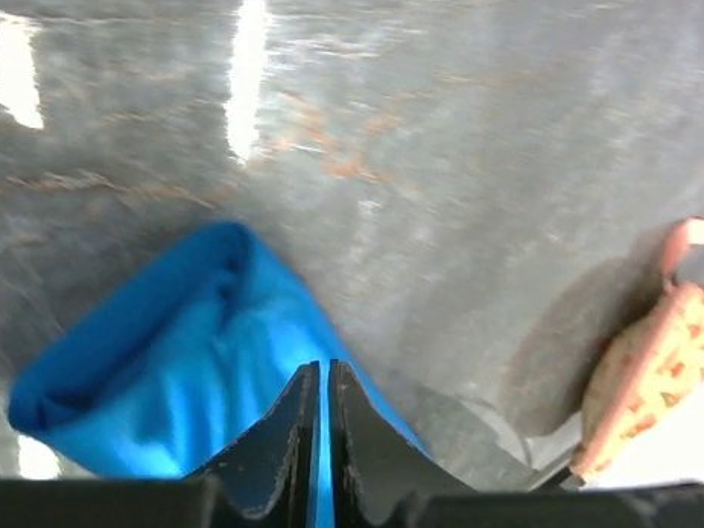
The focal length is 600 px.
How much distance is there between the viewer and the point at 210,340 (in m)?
0.14

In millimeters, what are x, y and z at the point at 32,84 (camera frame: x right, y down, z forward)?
(-62, -35, 115)

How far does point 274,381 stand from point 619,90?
0.23 meters

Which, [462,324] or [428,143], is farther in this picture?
[462,324]

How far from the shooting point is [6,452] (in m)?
0.14

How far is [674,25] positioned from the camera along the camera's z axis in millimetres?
304

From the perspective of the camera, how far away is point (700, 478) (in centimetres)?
76.3

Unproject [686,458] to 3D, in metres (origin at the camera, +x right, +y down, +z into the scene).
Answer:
(0.436, 0.254, 0.773)

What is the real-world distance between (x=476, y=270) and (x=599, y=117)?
0.317ft

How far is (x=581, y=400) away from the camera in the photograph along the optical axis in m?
0.52

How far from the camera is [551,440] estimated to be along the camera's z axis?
1.681ft

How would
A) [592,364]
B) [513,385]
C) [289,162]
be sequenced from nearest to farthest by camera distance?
[289,162] < [513,385] < [592,364]

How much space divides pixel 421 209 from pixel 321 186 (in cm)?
5.4

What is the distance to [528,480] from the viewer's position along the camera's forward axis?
0.52m

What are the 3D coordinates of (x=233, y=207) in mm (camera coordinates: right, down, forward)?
(-32, -15, 162)

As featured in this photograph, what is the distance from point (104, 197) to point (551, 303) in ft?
0.95

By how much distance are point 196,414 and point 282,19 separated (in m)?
0.10

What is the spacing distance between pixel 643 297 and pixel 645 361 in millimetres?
91

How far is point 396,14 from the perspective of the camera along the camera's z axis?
17.3 cm

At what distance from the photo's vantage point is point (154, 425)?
13.6 cm

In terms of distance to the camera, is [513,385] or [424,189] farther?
[513,385]

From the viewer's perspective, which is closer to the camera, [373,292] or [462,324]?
[373,292]

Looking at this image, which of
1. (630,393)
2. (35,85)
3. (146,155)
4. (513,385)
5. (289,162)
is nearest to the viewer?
(35,85)
